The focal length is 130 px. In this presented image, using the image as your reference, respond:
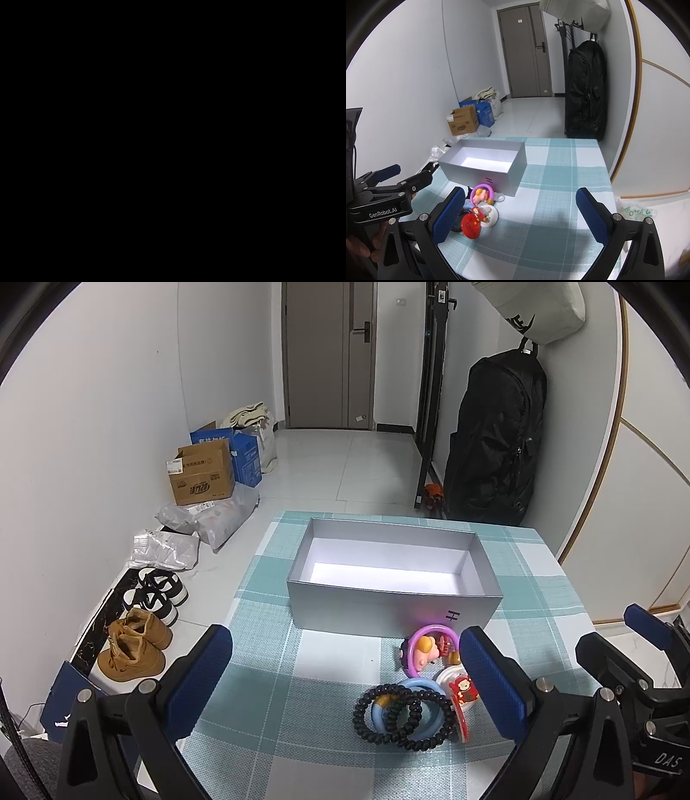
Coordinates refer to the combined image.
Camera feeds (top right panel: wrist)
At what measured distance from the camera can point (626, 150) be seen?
32.5cm

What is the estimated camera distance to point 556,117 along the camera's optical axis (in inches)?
60.27

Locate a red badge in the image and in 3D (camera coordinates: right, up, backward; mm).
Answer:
(470, 225), at (-77, -115, -167)

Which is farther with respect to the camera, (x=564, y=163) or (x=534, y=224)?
(x=564, y=163)

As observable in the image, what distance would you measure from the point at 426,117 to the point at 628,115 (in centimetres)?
131.7

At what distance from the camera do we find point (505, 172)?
206 millimetres

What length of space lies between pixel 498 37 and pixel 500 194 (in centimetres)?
272.8

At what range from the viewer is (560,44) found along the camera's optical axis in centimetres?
169.8

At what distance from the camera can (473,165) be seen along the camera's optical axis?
1.077 feet

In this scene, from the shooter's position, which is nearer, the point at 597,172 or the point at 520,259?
the point at 520,259

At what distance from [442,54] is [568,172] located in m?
1.49

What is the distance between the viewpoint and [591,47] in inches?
12.68

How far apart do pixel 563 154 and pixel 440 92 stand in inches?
49.81

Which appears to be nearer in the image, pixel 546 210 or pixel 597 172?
pixel 546 210

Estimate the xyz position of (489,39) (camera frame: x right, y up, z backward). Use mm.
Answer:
(-538, 1855, -1634)

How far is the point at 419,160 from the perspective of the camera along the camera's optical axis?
0.89 meters

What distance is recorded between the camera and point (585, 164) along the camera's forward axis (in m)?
0.28

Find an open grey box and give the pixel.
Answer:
(496,172)

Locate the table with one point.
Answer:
[561, 172]

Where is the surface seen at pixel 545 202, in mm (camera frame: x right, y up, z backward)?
(44, -93, -218)
